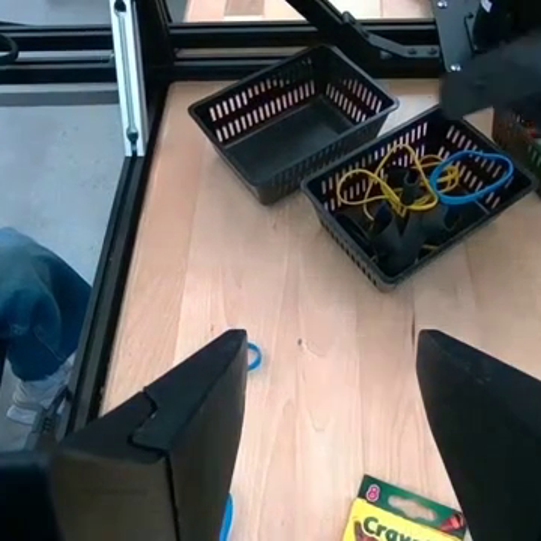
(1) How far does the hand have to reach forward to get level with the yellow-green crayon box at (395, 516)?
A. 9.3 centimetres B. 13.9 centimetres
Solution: B
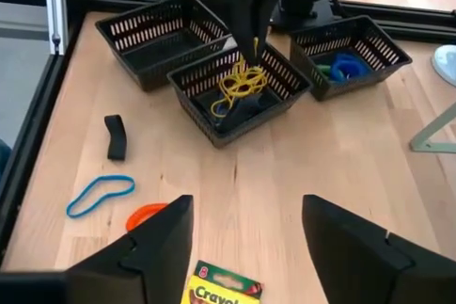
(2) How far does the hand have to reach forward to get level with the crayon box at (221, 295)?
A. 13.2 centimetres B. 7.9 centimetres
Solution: A
